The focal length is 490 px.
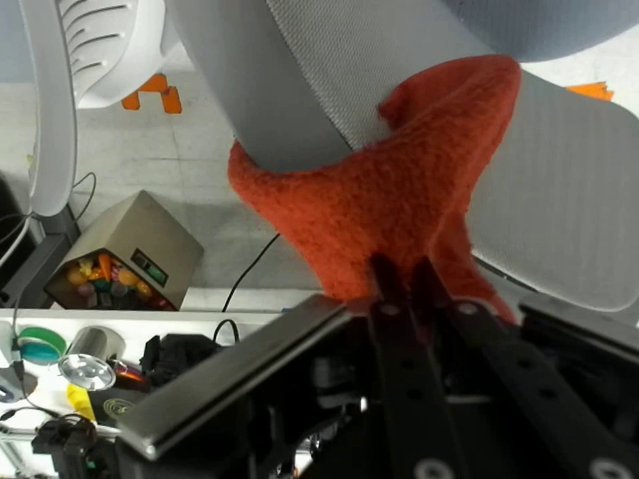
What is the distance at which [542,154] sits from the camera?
393mm

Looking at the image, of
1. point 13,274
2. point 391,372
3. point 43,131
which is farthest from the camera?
point 13,274

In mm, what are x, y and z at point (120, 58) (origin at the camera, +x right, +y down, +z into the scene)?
(-261, -238, 643)

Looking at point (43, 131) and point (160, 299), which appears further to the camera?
point (160, 299)

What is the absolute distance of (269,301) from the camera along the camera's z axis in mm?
1679

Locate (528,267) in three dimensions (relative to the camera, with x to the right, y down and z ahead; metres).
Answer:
(0.141, 0.019, 0.330)

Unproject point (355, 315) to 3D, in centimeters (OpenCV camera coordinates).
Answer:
(0.9, 2.0, 12.7)

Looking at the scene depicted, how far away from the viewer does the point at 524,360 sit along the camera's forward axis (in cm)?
9.8

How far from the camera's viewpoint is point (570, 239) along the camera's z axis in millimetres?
352

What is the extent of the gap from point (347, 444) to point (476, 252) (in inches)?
10.07

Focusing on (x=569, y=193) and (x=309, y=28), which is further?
(x=569, y=193)

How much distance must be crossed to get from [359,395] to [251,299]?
1584mm

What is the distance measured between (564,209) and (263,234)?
120.4cm

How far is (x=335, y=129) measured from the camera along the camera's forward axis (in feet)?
0.776

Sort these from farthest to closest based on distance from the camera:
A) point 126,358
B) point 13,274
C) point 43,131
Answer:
point 13,274
point 126,358
point 43,131

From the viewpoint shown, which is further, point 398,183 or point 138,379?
point 138,379

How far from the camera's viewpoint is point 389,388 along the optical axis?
8.9 cm

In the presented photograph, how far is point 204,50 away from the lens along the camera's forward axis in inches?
8.62

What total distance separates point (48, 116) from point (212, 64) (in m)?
0.197

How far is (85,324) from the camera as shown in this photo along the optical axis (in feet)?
2.828

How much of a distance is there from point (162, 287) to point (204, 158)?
380 mm

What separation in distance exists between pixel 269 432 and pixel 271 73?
17.7cm

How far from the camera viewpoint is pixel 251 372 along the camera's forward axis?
0.100 metres
